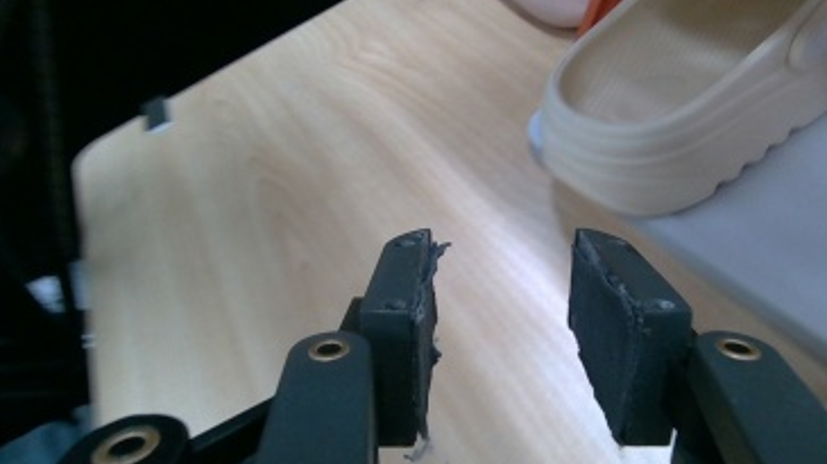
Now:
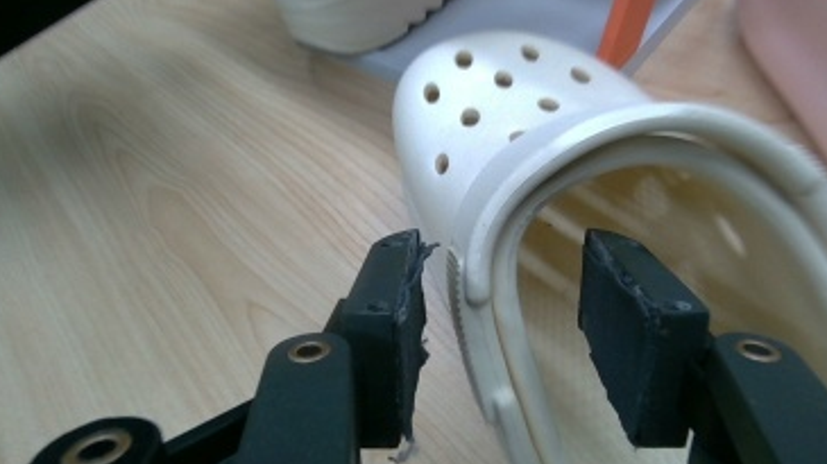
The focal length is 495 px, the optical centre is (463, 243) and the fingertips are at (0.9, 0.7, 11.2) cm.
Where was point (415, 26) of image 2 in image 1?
[726, 184]
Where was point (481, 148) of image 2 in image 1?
out of view
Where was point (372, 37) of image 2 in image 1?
[670, 203]
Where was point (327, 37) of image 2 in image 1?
[608, 193]
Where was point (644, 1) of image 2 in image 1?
out of view
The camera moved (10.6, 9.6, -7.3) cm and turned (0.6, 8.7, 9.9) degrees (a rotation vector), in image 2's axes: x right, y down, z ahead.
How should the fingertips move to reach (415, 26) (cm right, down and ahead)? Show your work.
Match in image 1: (726, 184)
Lens distortion: small
Without the rotation = (726, 184) rotated by (-0.6, -8.7, -9.9) degrees = (624, 158)
Disparity in x = 624 - 415 = 209 px
Pixels from centre = 624 - 463 = 161 px
Depth = (focal length × move right - pixels from centre × move ahead) / disparity = (495 × 10.6 - 161 × (-7.3)) / 209 = (5247 - (-1175.3)) / 209 = 6422.3 / 209 = 30.7 cm
Right of the camera ≈ -3.0 cm
Down from the camera ≈ -13.7 cm
Offset = (right, down, depth) - fingertips = (-3.0, -13.7, 30.7) - (0.9, 0.7, 11.2) = (-3.9, -14.4, 19.5) cm
Between the fingers? no
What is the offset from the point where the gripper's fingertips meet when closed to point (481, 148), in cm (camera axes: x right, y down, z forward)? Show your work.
Match in image 1: out of view, so can't triangulate
Depth by eye ≈ 14.9 cm
Right of the camera = (x - centre x) × depth / focal length = (481 - 463) × 14.9 / 495 = 0.5 cm
Down from the camera = (y - centre y) × depth / focal length = (148 - 243) × 14.9 / 495 = -2.9 cm
Offset = (right, down, depth) - fingertips = (0.5, -2.9, 14.9) - (0.9, 0.7, 11.2) = (-0.4, -3.6, 3.7) cm
Between the fingers? no
